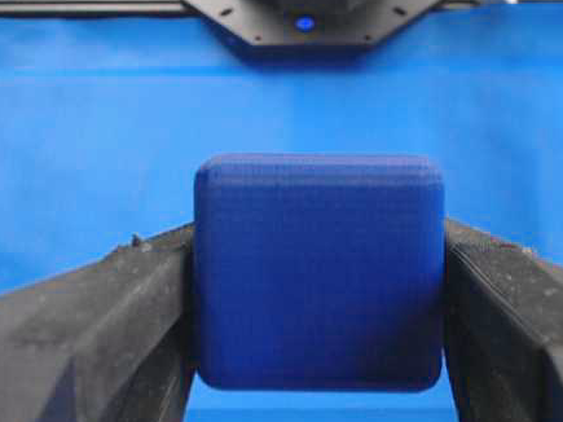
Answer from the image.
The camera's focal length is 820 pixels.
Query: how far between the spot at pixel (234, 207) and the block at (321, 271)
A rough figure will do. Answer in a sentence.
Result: They're about 2 cm apart.
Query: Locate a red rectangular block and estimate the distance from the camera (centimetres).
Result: I don't see any red rectangular block in this image.
